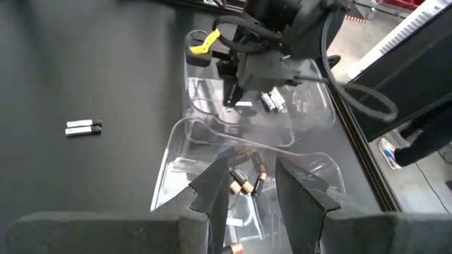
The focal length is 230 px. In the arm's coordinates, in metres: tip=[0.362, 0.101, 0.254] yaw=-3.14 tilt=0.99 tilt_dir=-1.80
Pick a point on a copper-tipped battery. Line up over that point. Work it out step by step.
Copper-tipped battery: pixel (263, 176)
Where the gripper would land: (175, 240)
Error right in the image: about 0.129 m
Error up in the image: about 0.103 m
Image right, in the arm's axes = (cos(yaw), sin(yaw)) = (cos(-3.14), sin(-3.14)) = (-1.000, -0.002)
Image up, in the arm's axes = (-sin(yaw), cos(yaw)) = (0.002, -1.000)
Move = error right * image right + error up * image up = 0.129 * (-1.000, -0.002) + 0.103 * (0.002, -1.000) = (-0.129, -0.103) m
Target = tip + move = (0.362, 0.101) + (-0.129, -0.103) = (0.233, -0.002) m
Length of the move = sqrt((-0.129)^2 + (-0.103)^2) = 0.165 m
Already lined up (within 0.02 m)? 0.165 >= 0.02, so no
